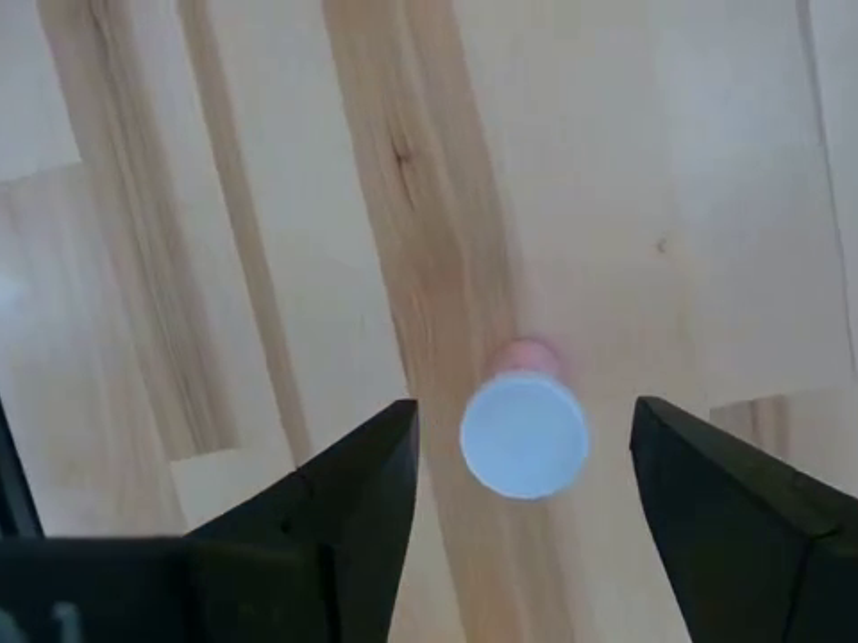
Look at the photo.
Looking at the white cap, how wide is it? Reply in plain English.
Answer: Something like 2.6 centimeters.
